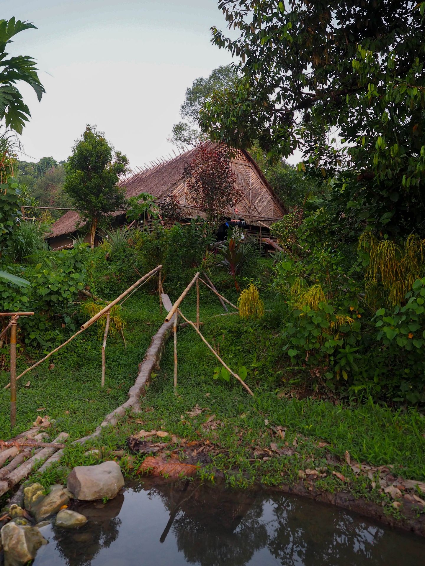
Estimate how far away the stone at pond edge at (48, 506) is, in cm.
297.5
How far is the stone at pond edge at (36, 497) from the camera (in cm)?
302.0
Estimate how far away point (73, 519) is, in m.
2.867
